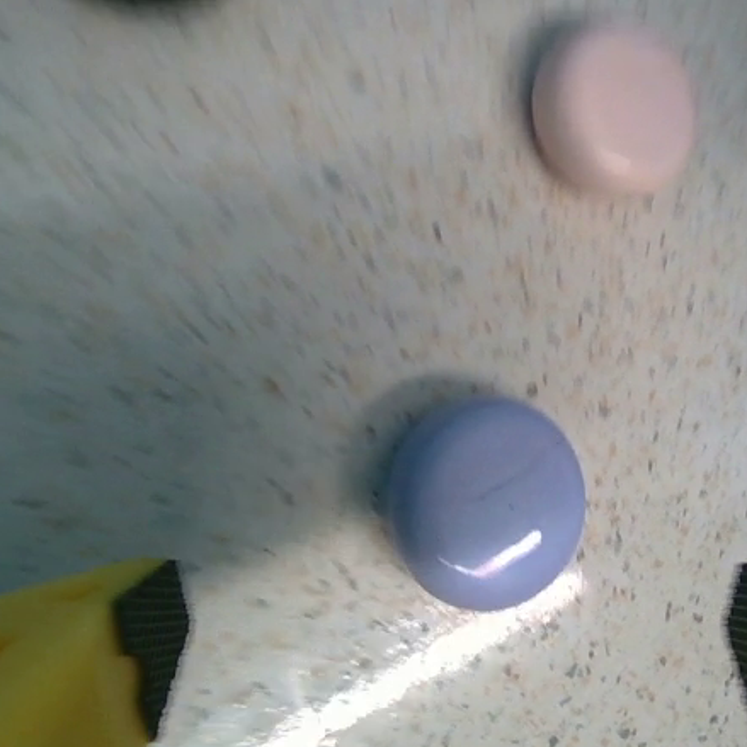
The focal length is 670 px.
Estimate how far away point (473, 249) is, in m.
0.173
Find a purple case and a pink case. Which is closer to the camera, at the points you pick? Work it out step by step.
Purple case: pixel (485, 501), depth ≈ 14.6 cm
Pink case: pixel (613, 108), depth ≈ 17.2 cm
Comparison: 14.6 < 17.2
Closer: purple case
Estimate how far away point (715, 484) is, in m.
0.201
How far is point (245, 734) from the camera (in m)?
0.140
